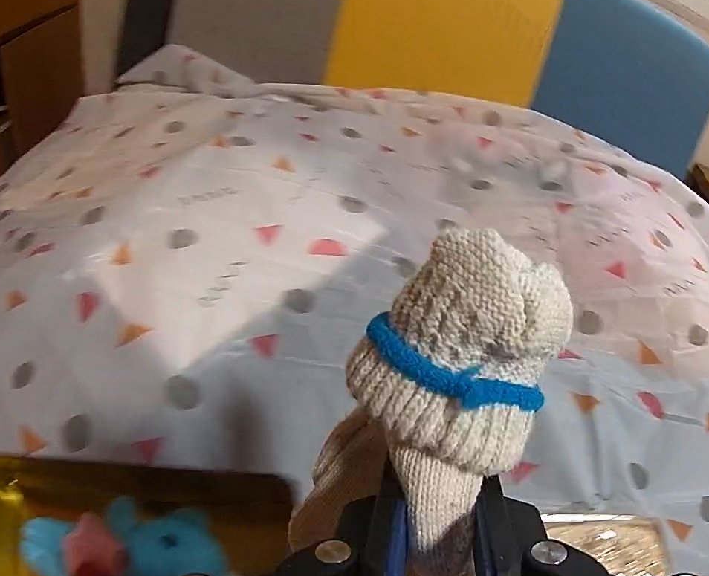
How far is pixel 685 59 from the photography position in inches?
25.88

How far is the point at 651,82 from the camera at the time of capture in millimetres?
694

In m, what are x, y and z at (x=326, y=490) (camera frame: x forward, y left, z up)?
(0.110, 0.009, -0.052)

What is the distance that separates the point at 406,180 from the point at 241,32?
507mm

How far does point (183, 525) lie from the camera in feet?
0.787

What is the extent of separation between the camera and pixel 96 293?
416mm

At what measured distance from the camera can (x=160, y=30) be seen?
0.865 m

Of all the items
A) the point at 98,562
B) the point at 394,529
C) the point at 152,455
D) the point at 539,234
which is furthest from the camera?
the point at 539,234

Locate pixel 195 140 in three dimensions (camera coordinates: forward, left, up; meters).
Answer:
(0.603, 0.232, 0.211)

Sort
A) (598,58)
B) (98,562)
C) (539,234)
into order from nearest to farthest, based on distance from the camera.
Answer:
(98,562)
(539,234)
(598,58)

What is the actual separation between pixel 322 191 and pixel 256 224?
94mm

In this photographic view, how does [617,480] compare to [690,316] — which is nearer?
[617,480]

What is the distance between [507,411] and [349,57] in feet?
2.788

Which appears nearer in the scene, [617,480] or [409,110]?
[617,480]

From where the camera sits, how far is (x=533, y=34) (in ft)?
2.316

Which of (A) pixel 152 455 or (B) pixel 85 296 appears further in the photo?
(B) pixel 85 296

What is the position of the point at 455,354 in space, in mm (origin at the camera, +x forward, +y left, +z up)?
(87, -20, -13)

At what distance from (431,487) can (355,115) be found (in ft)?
2.439

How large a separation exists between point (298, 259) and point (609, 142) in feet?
2.219

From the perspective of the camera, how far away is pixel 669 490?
328 millimetres

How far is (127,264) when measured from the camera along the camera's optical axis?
44.2 cm

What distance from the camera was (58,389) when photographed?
338mm

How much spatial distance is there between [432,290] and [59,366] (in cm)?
39.9
